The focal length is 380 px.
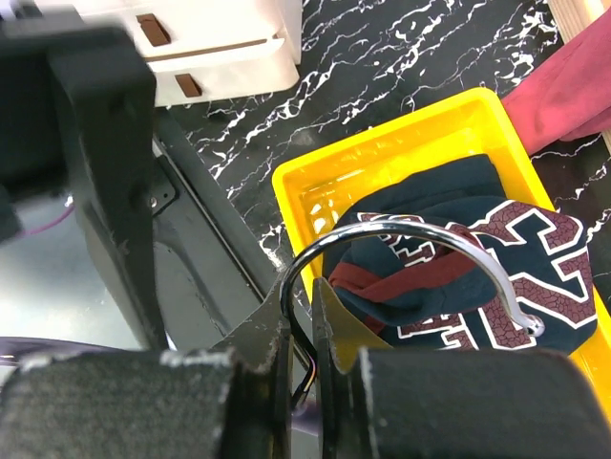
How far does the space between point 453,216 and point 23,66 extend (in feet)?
1.048

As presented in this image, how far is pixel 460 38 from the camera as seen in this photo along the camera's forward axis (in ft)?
1.509

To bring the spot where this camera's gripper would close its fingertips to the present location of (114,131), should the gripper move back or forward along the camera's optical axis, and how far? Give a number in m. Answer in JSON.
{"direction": "back", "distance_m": 0.044}

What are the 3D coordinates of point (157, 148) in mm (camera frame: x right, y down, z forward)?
(-215, -119, 524)

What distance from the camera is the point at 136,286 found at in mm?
137

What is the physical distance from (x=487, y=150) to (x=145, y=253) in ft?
1.272

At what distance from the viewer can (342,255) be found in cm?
38.2

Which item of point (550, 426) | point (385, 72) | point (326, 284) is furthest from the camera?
point (385, 72)

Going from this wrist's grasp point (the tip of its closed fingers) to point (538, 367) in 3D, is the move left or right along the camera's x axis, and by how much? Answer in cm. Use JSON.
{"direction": "right", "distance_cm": 2.2}

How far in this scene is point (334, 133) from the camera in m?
0.471

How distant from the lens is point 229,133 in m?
0.505

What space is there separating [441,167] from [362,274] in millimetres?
173

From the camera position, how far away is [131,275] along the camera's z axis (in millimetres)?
134

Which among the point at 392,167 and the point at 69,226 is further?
the point at 69,226

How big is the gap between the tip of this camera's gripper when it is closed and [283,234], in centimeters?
31.3

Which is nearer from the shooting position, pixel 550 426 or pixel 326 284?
pixel 550 426

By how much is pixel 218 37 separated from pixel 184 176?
18.0 cm

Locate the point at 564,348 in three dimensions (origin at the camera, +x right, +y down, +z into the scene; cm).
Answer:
(20.6, 9.3, 29.9)

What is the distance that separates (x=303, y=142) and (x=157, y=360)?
462 millimetres

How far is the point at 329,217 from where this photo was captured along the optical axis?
44.8 centimetres

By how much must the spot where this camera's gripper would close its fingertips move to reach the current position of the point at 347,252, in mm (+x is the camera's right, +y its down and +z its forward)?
(39, -1, 216)

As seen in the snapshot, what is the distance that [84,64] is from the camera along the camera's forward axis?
0.092 m

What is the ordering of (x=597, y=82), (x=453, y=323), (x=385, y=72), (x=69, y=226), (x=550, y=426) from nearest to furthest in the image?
(x=550, y=426)
(x=453, y=323)
(x=597, y=82)
(x=385, y=72)
(x=69, y=226)

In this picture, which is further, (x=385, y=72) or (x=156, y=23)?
(x=385, y=72)

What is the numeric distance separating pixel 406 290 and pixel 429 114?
20.8 centimetres

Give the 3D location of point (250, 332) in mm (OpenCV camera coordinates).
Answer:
(-14, 23, 88)

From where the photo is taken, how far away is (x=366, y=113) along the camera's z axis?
46.7cm
